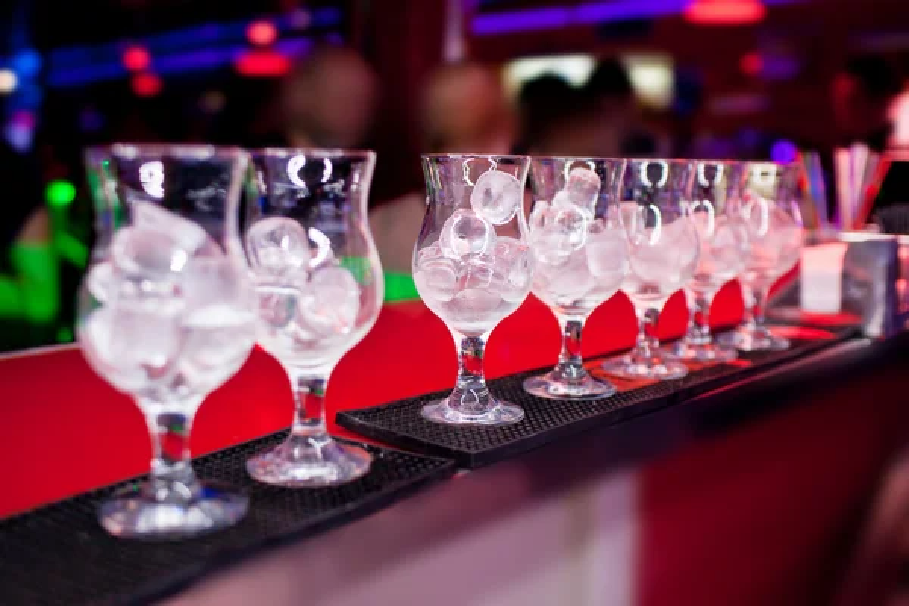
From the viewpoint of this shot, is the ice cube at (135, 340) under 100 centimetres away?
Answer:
Yes.
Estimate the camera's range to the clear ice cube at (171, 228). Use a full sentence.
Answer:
The photo places the clear ice cube at (171, 228) at a depth of 68.1 centimetres.
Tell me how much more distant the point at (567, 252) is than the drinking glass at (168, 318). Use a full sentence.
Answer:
Relative to the drinking glass at (168, 318), the point at (567, 252) is further back by 25.2 centimetres.
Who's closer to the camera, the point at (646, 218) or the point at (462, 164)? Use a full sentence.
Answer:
In this photo, of the point at (646, 218) and the point at (462, 164), the one closer to the camera is the point at (462, 164).
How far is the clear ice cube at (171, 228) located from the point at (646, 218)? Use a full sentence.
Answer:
The distance from the clear ice cube at (171, 228) to the point at (646, 218) is 41.0 centimetres.
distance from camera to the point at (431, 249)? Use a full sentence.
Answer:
In this image, the depth of the point at (431, 249) is roughly 87.5 centimetres.
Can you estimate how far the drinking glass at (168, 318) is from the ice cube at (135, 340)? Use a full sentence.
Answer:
A string stretched from the ice cube at (135, 340) to the drinking glass at (168, 318) would measure 1.8 centimetres.
